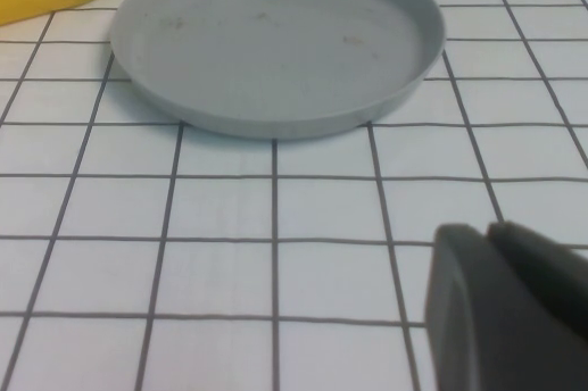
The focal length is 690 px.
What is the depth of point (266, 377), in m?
0.25
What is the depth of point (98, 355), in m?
0.26
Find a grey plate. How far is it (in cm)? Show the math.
Location: (276, 38)
Endpoints: (110, 43), (444, 43)
Size in the image = 444 - 110 = 334 px
Physical size ≈ 18.9 cm
Depth = focal length × physical size / size in the image = 690 × 18.9 / 334 = 39.0 cm
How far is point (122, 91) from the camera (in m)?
0.39
